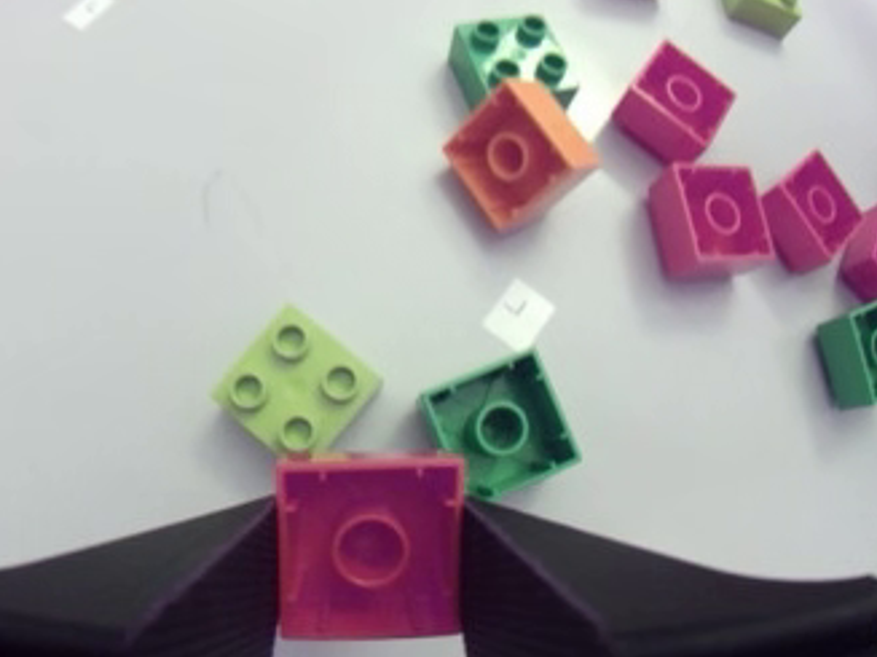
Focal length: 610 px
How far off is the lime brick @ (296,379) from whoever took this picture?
15.0 cm
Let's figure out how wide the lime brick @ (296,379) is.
3.2 cm
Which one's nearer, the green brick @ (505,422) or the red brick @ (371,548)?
the red brick
